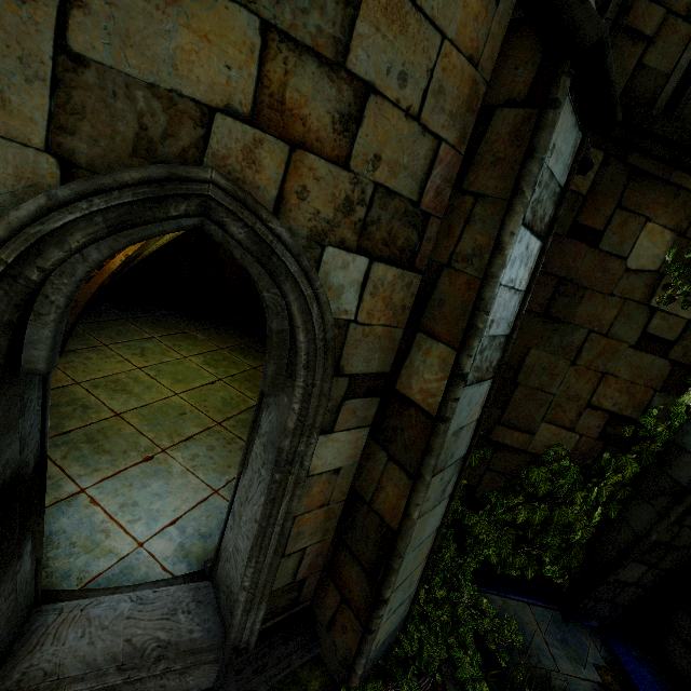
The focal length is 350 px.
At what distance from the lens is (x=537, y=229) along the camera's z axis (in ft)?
8.30

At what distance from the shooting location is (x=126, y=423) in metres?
5.56

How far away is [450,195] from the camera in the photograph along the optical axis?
2.52 metres

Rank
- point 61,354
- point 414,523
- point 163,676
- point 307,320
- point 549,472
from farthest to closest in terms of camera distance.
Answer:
point 61,354 > point 549,472 > point 163,676 > point 414,523 > point 307,320

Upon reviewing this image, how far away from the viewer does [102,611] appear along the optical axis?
307cm

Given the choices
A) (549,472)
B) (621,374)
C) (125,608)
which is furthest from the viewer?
(549,472)

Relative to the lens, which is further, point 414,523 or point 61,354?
point 61,354

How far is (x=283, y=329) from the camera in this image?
2383 millimetres

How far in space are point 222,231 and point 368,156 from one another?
3.11 ft

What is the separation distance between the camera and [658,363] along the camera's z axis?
4320 millimetres

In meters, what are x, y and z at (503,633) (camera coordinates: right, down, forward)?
(1.88, 3.41, 4.10)

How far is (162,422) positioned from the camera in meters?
5.85

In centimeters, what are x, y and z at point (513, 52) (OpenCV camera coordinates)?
(107, -187, 221)

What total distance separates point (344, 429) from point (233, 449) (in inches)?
144

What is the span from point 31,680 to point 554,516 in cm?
535

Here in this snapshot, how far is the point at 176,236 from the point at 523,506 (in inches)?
333

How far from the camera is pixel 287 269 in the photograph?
1995mm

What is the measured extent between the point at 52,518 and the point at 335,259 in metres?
4.44

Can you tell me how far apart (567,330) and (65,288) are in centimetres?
478

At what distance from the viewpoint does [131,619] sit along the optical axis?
3092 mm

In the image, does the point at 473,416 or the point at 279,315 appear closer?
the point at 279,315

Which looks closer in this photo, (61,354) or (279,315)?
(279,315)

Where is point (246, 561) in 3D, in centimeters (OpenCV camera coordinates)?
(-81, 176, 282)
